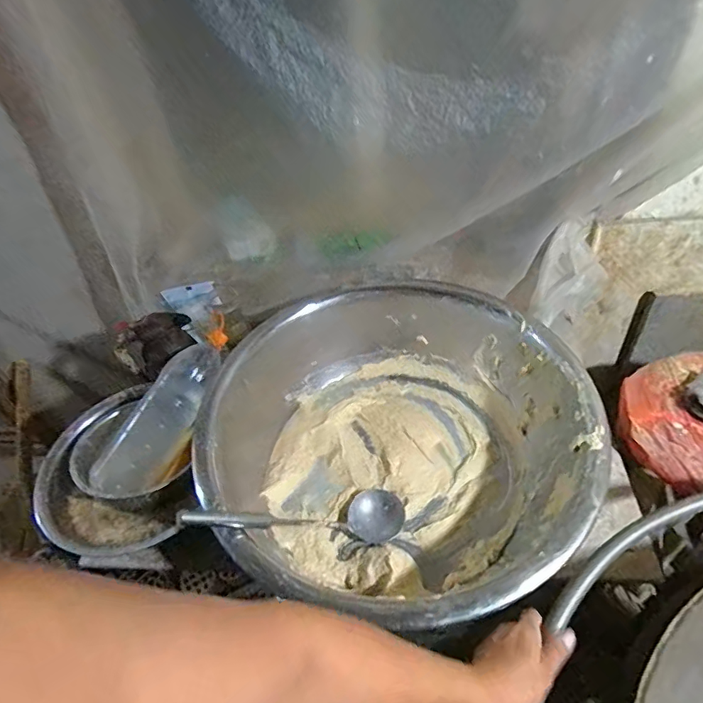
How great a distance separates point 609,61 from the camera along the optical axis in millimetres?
698

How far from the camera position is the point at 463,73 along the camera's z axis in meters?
0.723

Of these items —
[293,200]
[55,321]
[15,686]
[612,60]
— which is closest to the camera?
[15,686]

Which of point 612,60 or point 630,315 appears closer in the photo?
point 612,60

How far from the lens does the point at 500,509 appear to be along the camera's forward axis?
0.784 m

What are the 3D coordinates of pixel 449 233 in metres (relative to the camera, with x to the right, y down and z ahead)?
(0.188, -0.226, 0.931)

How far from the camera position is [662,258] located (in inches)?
37.18

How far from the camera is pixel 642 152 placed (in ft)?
2.528

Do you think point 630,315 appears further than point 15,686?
Yes

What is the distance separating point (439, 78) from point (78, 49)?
0.522 meters

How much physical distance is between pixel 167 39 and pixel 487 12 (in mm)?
451

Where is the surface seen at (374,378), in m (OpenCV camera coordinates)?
(0.048, 0.057, 1.001)

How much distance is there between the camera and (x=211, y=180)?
3.110 feet

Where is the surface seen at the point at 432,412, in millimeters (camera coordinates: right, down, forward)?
(155, 117, 930)

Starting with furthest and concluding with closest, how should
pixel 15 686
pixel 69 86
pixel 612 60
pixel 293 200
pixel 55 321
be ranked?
pixel 55 321 → pixel 293 200 → pixel 69 86 → pixel 612 60 → pixel 15 686

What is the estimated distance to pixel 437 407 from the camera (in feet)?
3.078

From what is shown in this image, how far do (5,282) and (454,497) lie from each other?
3.864 ft

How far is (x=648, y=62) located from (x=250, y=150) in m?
0.647

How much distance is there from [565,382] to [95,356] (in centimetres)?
126.5

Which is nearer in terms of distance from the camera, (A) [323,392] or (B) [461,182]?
(B) [461,182]

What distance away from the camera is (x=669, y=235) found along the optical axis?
0.916 m

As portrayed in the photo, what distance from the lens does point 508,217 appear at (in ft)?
2.892

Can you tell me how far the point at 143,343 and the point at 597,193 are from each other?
85.8 centimetres
